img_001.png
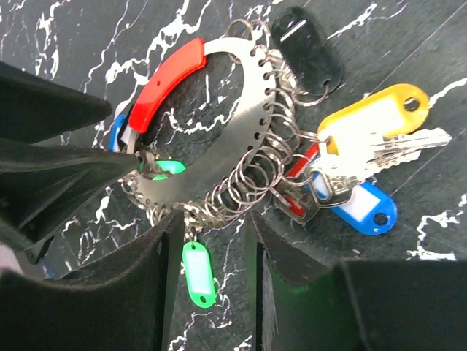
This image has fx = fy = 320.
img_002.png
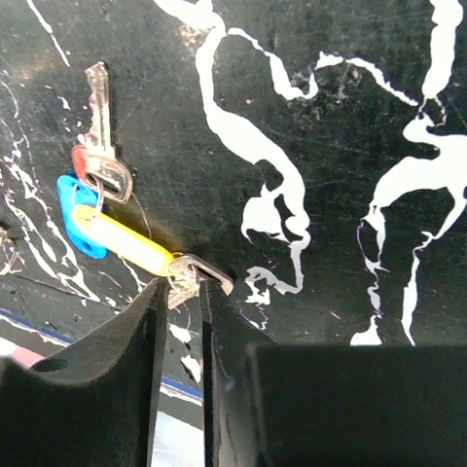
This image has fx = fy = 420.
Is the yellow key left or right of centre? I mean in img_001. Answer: right
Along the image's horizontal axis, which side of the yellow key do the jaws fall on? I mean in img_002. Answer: right
